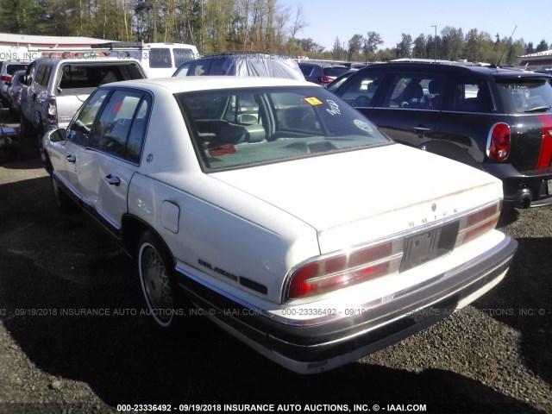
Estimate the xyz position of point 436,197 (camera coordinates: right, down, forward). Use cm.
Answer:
(83, -5, 244)

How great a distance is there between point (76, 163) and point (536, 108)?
447 centimetres

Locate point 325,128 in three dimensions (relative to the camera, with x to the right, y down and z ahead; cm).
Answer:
(36, -57, 342)

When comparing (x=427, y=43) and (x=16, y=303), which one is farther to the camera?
(x=427, y=43)

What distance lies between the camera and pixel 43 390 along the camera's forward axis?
2.60 m

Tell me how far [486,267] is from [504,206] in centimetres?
211

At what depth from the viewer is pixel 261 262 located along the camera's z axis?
2084mm

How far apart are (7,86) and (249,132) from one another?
16.3 metres

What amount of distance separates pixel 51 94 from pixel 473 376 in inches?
301

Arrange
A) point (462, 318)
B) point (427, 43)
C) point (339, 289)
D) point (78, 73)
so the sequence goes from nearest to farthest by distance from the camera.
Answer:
point (339, 289)
point (462, 318)
point (78, 73)
point (427, 43)

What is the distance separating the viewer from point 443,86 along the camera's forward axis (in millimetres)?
5152

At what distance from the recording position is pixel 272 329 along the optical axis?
6.92ft

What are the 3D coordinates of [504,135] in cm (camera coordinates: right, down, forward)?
(218, -68, 448)

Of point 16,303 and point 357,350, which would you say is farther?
point 16,303

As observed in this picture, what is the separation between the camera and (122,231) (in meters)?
3.31

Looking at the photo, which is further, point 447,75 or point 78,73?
point 78,73

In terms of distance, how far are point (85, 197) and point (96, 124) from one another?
66cm

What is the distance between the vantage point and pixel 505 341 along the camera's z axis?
3.04 meters

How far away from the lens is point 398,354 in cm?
289

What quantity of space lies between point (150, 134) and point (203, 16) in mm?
54482

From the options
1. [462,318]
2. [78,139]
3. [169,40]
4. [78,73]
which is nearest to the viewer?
[462,318]

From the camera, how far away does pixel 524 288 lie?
12.2ft

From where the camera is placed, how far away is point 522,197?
448 centimetres
